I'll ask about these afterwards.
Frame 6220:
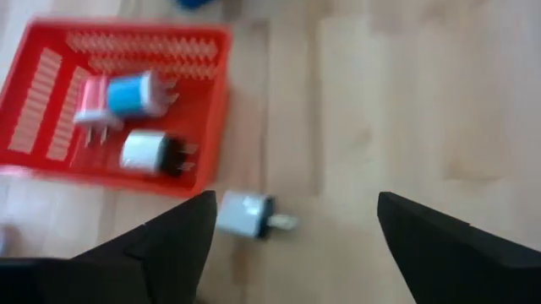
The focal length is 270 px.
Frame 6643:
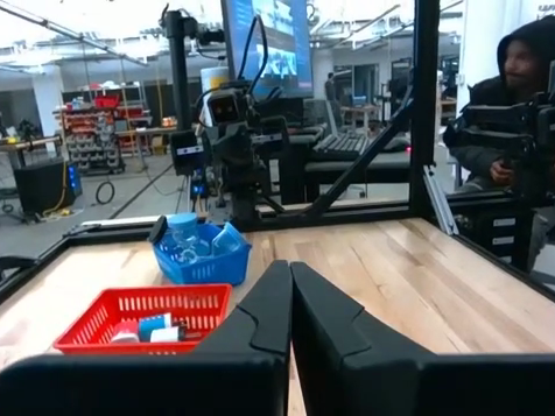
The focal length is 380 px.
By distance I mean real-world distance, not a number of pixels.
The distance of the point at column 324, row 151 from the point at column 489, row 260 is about 0.586 m.
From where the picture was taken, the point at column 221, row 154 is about 0.566 m away.
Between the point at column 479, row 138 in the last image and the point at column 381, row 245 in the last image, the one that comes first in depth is the point at column 381, row 245 in the last image.
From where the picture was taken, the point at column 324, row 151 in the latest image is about 1.094 m away.
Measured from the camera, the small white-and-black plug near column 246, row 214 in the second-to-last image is 0.184 m away.
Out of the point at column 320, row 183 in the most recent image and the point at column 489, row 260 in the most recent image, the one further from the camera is the point at column 320, row 183 in the most recent image.
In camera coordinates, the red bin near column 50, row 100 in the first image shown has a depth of 0.221 m.
